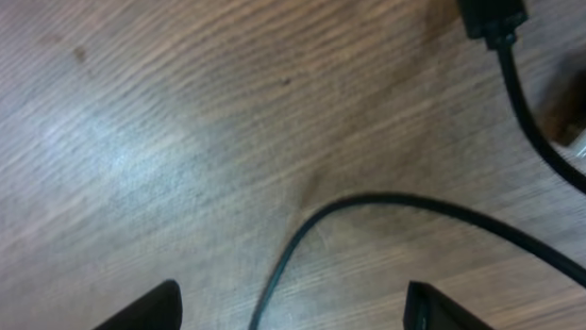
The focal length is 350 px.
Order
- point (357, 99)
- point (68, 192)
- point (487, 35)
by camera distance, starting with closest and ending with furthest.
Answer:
point (487, 35)
point (357, 99)
point (68, 192)

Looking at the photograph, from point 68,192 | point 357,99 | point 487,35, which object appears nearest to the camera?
point 487,35

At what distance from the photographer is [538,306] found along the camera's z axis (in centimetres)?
13.2

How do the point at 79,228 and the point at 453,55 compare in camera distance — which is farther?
the point at 79,228

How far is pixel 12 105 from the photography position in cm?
14.6

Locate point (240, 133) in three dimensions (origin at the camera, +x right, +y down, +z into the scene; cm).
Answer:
(-2.0, -1.2, 13.3)

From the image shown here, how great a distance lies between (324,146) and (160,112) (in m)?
0.066

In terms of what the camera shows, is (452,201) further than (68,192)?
No

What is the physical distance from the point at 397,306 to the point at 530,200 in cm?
6.6

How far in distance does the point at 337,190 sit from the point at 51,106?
0.122 meters

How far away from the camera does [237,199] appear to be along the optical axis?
5.53 inches

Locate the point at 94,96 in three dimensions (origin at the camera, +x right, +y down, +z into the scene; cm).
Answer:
(-7.9, -2.7, 13.8)

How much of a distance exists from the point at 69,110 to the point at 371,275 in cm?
14.1

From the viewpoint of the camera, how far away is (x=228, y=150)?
13.5cm

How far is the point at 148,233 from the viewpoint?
6.00 inches

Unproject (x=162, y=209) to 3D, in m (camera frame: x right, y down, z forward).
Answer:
(-0.056, 0.019, 0.148)

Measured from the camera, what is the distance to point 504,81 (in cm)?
11.0

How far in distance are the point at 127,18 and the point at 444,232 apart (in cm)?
14.3

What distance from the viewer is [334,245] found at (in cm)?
13.9

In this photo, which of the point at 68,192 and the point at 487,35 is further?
the point at 68,192

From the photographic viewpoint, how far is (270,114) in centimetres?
12.9

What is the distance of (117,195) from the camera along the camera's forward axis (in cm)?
15.0

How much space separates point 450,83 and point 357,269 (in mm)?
79
